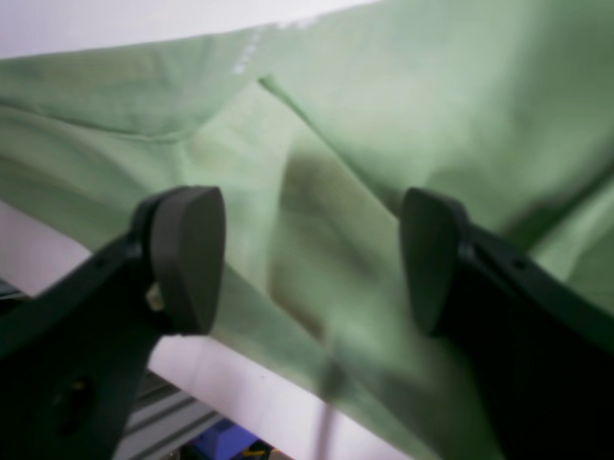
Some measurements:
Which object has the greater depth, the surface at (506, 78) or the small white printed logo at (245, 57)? small white printed logo at (245, 57)
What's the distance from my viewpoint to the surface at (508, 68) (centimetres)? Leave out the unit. 14.3
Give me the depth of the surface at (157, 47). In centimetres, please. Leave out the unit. 24.4
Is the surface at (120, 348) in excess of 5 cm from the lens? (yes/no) Yes.
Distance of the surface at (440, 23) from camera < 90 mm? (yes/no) No.
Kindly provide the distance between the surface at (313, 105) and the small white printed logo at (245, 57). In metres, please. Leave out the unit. 0.059
